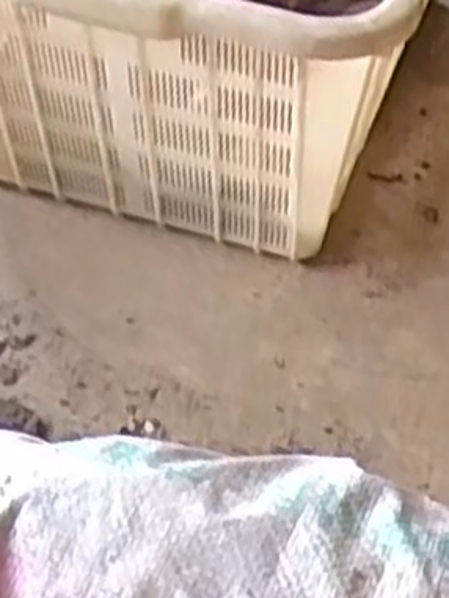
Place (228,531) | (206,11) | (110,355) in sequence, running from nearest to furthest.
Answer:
1. (228,531)
2. (206,11)
3. (110,355)

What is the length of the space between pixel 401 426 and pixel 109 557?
57.1cm

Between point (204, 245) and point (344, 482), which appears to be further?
point (204, 245)

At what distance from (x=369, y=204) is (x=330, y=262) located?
0.09 metres

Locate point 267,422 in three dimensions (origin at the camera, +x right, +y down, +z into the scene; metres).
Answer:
(0.036, 0.102, 0.877)

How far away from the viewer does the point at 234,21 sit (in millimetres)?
776

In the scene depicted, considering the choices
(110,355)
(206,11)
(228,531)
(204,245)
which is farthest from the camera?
(204,245)

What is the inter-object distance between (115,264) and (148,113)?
0.16 m

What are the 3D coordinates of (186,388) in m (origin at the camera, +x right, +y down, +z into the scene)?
(-0.032, 0.075, 0.899)

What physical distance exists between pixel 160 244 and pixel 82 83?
0.18 m

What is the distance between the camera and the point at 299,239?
971mm

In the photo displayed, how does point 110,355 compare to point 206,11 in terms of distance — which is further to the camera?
point 110,355

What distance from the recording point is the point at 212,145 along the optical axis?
2.949ft

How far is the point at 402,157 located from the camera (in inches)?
43.44

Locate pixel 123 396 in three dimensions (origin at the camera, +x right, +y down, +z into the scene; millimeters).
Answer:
(-83, 81, 892)

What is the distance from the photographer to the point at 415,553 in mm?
337

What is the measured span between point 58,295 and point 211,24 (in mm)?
298

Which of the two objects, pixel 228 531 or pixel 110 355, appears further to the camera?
pixel 110 355

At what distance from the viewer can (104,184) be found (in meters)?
1.00

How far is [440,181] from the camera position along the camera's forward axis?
109.2cm

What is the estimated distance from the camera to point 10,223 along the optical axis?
1.04 metres

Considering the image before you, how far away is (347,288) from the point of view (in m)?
0.98

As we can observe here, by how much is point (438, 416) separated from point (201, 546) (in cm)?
58.2
